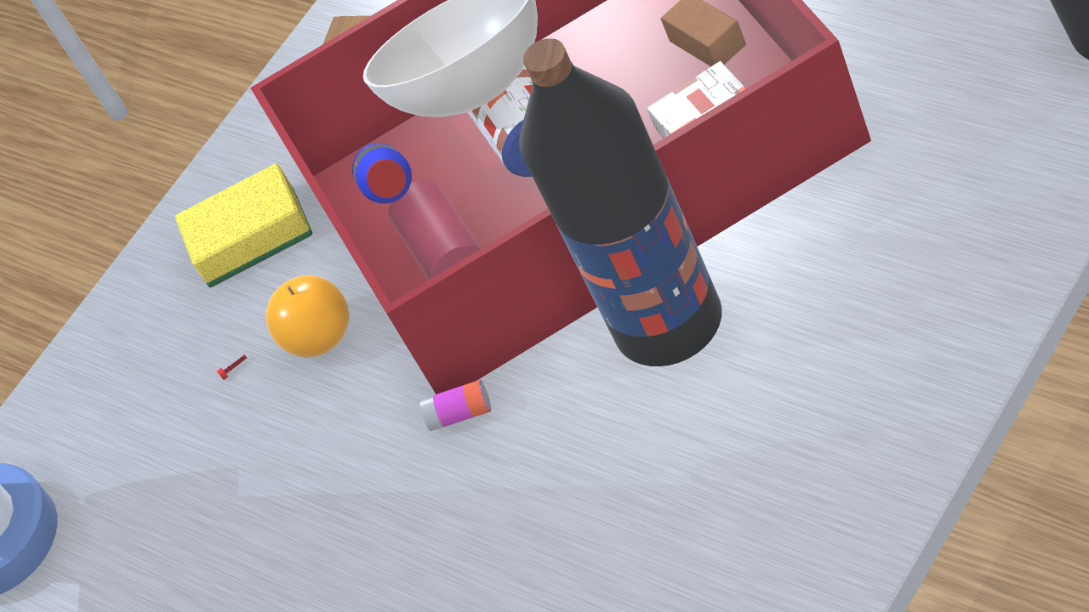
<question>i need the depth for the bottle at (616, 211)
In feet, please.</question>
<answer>5.6 feet</answer>
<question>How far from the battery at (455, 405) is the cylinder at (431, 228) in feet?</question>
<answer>0.5 feet</answer>
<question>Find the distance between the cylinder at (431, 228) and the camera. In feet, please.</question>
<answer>6.4 feet</answer>
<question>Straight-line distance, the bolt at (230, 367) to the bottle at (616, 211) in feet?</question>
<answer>1.4 feet</answer>
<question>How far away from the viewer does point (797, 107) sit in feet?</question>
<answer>6.1 feet</answer>
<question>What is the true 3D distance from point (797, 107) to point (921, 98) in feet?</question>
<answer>0.4 feet</answer>
